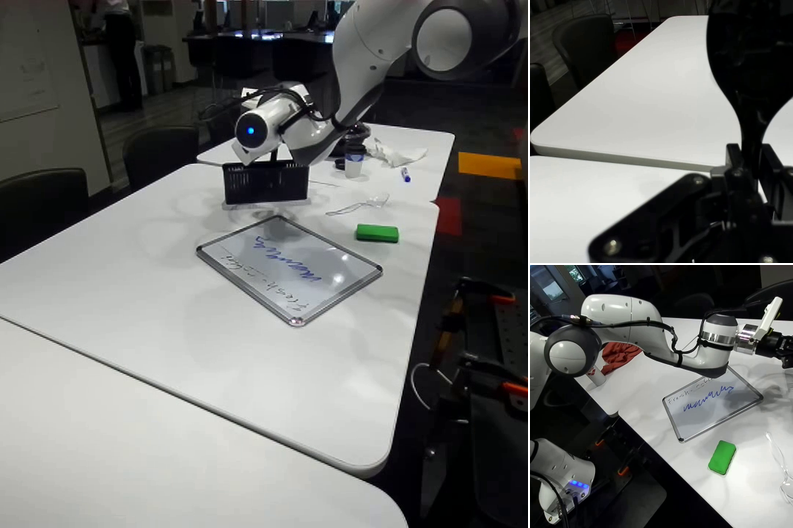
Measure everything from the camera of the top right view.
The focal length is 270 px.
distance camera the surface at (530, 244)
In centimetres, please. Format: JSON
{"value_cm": 36.9}
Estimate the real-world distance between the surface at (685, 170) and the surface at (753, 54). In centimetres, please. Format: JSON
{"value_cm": 33.3}
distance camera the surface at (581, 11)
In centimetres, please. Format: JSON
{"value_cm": 450.3}
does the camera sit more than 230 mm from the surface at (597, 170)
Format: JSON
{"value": true}
